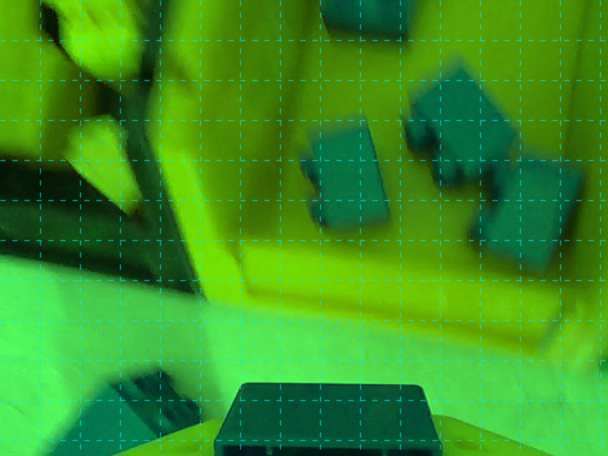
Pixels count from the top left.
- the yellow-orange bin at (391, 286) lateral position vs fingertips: right: 1.9 cm
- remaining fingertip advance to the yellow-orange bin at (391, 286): 5.8 cm
